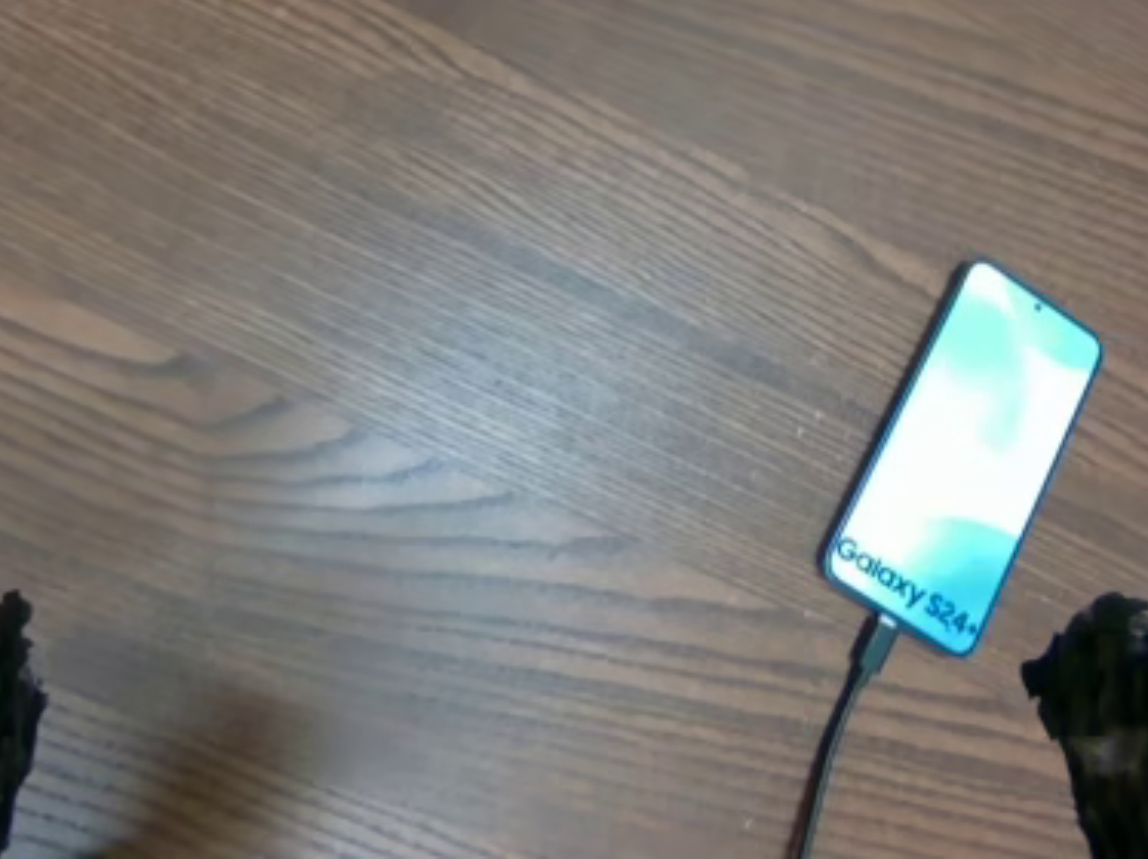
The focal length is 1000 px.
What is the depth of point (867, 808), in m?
0.40
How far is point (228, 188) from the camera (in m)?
0.38
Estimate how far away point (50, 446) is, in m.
0.35
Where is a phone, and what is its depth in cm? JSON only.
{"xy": [928, 532], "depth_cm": 41.1}
